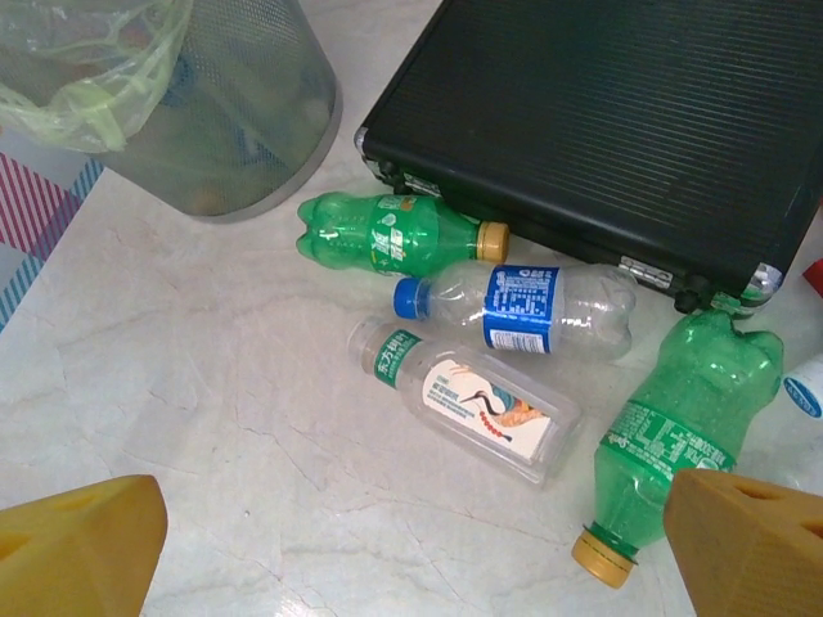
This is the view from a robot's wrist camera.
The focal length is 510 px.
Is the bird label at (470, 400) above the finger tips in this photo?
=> Yes.
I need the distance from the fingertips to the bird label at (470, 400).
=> 21 centimetres.
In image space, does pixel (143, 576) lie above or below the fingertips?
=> Below.
